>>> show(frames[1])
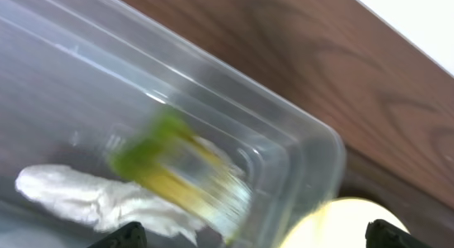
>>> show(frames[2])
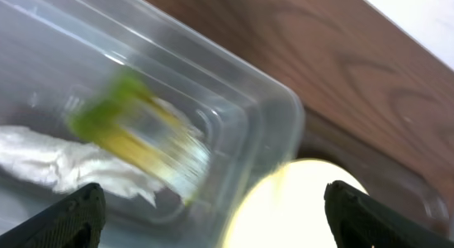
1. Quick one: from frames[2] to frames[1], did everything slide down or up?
down
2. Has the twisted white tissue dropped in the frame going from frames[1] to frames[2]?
no
